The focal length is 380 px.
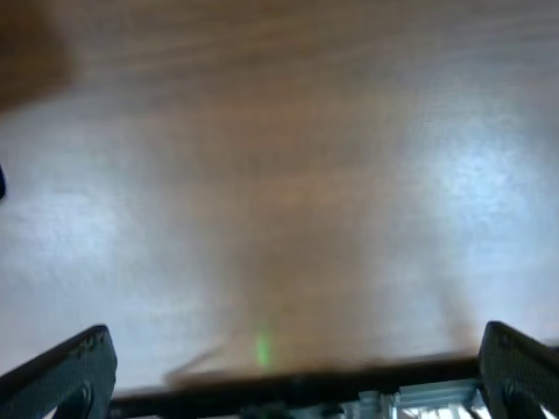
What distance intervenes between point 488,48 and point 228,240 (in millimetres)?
186

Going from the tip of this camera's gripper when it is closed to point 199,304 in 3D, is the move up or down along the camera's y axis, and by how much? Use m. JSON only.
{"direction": "down", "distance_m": 0.041}

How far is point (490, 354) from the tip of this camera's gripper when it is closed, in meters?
0.047

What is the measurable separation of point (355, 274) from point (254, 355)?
0.141 meters

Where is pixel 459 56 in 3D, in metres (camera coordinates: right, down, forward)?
(0.089, -0.076, 0.181)

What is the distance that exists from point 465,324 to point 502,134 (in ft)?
0.663

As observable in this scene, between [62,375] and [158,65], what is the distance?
5.74 inches

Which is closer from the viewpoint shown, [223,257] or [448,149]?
[448,149]

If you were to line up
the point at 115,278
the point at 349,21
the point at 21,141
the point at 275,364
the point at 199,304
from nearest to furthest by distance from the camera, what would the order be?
the point at 349,21, the point at 21,141, the point at 115,278, the point at 199,304, the point at 275,364

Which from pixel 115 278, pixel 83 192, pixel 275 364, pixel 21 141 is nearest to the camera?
pixel 21 141

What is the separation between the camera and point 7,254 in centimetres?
25.9

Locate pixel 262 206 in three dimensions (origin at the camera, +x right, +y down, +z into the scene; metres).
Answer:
(-0.010, -0.002, 0.239)

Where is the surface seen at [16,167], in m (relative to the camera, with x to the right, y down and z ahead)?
(-0.145, -0.023, 0.215)

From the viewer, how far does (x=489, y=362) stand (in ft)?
0.290

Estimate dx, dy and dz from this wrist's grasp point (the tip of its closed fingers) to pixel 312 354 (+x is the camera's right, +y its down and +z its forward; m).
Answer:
(0.028, 0.105, 0.266)

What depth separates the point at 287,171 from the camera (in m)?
0.222

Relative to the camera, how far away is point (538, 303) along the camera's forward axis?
12.67 inches

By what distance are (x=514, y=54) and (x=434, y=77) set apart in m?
0.040

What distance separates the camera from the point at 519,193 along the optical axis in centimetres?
23.8

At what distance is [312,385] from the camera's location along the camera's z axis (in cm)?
39.3

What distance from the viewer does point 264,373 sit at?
382 millimetres

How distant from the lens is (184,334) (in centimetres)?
33.0

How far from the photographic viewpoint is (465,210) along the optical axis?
0.246 metres

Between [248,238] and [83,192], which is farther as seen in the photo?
[248,238]

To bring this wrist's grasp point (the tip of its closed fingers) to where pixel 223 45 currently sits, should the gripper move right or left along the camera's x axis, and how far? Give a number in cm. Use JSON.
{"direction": "left", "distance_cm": 3.0}

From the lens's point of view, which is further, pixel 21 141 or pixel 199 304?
pixel 199 304

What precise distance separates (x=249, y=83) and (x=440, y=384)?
38.4 cm
